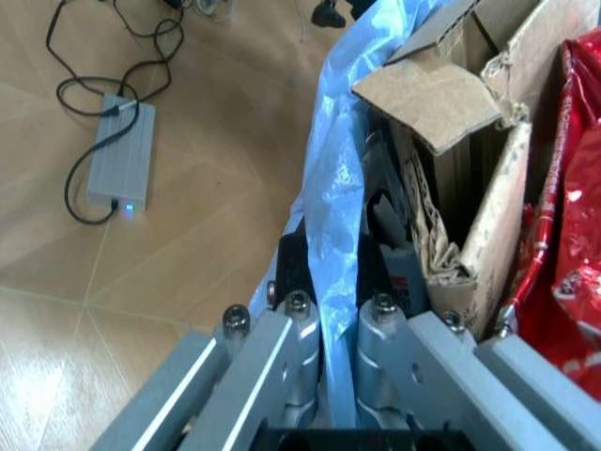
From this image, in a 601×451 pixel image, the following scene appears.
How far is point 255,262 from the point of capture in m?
0.90

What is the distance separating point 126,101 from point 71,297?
0.41 meters

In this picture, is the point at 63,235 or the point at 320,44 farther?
the point at 320,44

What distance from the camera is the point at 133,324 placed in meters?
0.71

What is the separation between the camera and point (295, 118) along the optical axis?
1.18 metres

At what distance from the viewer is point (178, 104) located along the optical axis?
96.6cm

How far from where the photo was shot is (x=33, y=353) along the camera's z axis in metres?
0.62

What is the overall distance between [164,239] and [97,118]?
0.32 metres

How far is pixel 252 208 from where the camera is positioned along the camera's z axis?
95.5cm

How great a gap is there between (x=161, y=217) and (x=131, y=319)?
215 mm

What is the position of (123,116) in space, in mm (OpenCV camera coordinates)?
(-472, -226, 821)

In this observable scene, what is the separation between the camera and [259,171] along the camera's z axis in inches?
39.98

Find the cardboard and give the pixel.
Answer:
(452, 141)

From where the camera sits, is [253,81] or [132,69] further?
[253,81]

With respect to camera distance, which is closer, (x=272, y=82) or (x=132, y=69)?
(x=132, y=69)

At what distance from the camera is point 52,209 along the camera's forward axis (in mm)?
714

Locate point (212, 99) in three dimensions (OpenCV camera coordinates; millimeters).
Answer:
(-288, -330, 1035)

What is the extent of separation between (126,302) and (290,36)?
3.476 ft
